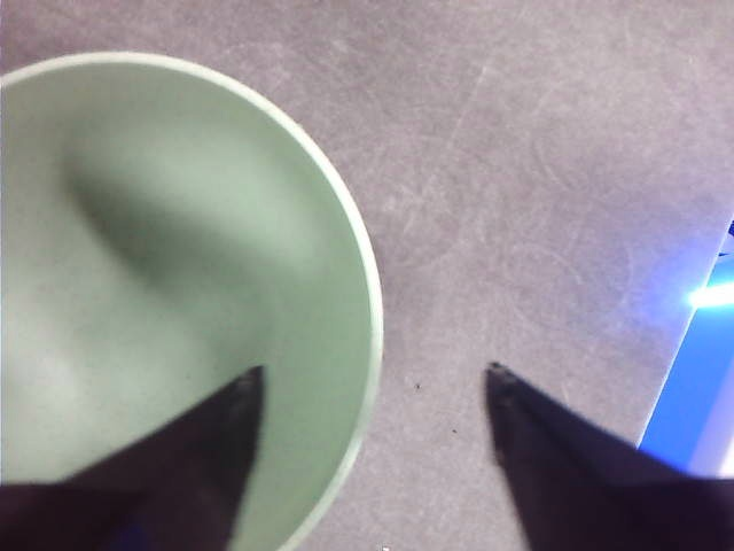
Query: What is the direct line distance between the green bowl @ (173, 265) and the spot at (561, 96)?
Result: 210 mm.
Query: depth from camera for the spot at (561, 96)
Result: 270 mm.
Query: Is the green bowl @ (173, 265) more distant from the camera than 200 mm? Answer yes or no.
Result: Yes.
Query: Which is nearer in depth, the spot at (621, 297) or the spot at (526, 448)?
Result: The spot at (526, 448).
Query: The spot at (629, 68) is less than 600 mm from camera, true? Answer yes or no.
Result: Yes.
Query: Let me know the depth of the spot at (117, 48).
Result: 268 mm.
